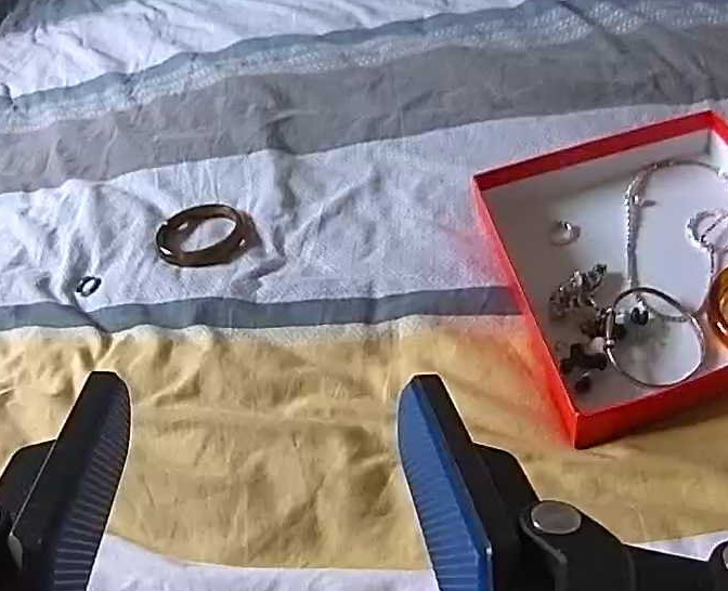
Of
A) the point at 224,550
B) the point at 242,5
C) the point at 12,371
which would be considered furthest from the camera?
the point at 242,5

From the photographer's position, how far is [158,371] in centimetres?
43.0

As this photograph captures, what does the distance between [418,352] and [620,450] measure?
0.456 ft

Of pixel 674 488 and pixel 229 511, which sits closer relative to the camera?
pixel 674 488

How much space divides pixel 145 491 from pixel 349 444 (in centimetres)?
12.1

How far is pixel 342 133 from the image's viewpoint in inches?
23.24

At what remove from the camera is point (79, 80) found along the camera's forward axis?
836mm

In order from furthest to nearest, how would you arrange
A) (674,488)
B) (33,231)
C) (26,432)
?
(33,231) > (26,432) > (674,488)

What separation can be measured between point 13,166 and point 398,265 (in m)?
0.508

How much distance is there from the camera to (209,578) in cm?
31.9

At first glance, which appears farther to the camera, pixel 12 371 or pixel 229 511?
pixel 12 371

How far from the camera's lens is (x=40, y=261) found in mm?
541

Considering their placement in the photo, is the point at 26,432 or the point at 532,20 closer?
the point at 26,432

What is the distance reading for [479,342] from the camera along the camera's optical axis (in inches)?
15.91

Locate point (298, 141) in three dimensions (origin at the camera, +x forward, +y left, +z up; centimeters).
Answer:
(59.3, 5.8, 14.0)

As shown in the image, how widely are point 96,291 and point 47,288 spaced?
50 mm

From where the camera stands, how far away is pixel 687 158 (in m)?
0.467

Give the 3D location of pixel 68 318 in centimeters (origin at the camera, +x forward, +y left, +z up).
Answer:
(48.3, 22.7, -2.2)

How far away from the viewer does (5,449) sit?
0.396m

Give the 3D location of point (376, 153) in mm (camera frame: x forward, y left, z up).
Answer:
(560, -12, 120)

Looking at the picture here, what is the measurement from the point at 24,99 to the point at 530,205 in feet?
2.421

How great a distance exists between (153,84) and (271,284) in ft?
1.380

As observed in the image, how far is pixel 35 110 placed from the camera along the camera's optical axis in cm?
79.8
